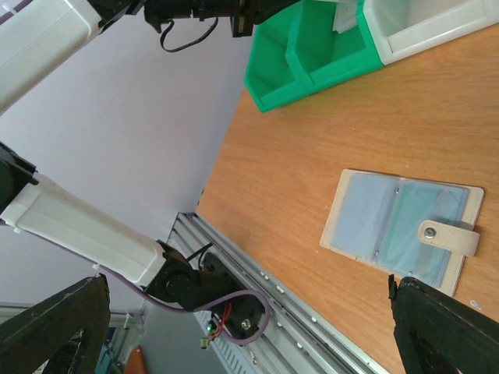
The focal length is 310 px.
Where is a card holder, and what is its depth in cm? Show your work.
Position in the image: (401, 230)
Opposite edges: (333, 199), (477, 245)
Size in pixels = sqrt((477 - 333)^2 + (245 - 199)^2) = 151 px
Actual size ≈ 16.6 cm
Depth = focal length * actual size / size in pixels = 310 * 16.6 / 151 = 34.1 cm
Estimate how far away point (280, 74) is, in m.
0.578
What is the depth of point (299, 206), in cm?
45.4
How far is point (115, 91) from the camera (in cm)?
64.9
